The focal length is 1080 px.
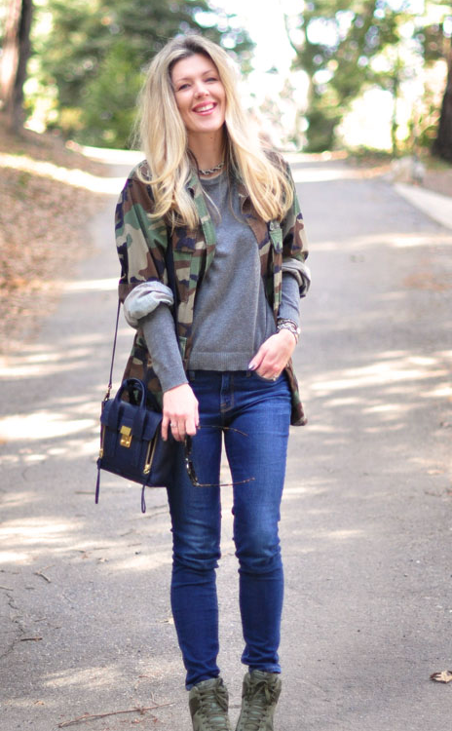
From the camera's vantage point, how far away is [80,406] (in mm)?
7872

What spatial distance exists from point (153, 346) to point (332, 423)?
167 inches

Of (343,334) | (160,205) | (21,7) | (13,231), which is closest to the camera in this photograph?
(160,205)

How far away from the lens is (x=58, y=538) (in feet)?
17.7

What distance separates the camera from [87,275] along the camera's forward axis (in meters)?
12.9

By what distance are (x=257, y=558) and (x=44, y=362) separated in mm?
6102

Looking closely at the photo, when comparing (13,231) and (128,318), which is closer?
(128,318)

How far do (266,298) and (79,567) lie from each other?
2137mm

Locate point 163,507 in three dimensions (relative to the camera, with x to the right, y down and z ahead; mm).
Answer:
(-348, 785, 5945)

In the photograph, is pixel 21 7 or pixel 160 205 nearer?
pixel 160 205

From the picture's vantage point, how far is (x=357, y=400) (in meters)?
7.85

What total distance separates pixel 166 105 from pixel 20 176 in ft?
51.3

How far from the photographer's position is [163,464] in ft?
10.7

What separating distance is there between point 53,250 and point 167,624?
1040 centimetres

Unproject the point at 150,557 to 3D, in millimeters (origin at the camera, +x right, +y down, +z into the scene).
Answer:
(-361, 916, 5129)

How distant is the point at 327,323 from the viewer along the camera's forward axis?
1011cm

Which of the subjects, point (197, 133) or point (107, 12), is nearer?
point (197, 133)

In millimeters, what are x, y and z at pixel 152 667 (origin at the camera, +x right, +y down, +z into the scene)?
(-273, 1120, 3973)

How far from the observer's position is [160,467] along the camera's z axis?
3.27m

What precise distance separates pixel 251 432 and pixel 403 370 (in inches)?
210

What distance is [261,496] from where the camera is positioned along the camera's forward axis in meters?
3.27

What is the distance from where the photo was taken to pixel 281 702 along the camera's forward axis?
368 centimetres

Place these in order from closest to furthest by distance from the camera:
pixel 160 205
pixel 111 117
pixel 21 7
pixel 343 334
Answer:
1. pixel 160 205
2. pixel 343 334
3. pixel 21 7
4. pixel 111 117
